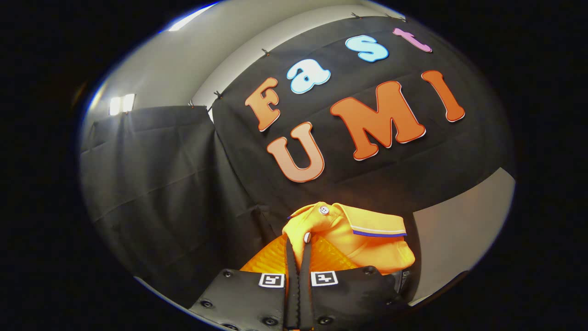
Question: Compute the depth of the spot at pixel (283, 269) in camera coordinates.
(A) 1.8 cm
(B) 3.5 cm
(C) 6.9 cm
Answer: (C)

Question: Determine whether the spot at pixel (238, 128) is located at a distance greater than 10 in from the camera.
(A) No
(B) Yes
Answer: (B)

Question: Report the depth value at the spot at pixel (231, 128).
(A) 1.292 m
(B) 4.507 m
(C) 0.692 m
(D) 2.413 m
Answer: (C)

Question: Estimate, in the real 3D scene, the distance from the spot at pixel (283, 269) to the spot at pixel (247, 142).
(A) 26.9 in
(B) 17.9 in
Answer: (A)

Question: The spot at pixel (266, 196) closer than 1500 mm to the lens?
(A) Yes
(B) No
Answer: (A)

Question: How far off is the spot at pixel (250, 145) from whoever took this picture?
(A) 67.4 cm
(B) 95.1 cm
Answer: (A)

